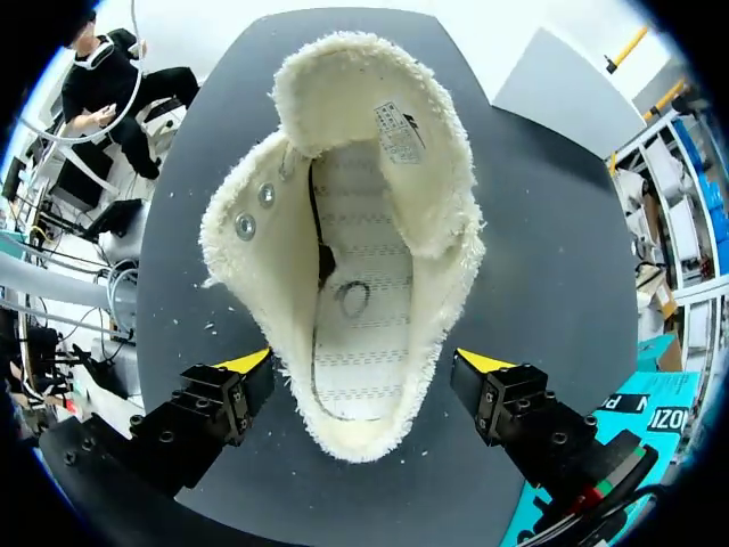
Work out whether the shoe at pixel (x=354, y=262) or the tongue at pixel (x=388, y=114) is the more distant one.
shoe
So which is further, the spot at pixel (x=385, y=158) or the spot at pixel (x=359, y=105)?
spot at pixel (x=385, y=158)
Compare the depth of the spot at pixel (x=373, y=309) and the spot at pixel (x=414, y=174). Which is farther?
spot at pixel (x=373, y=309)
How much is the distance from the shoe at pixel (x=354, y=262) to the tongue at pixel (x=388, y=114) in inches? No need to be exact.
4
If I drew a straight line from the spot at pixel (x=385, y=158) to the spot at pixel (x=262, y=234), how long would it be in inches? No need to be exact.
3
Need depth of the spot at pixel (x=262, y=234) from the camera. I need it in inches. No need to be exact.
4
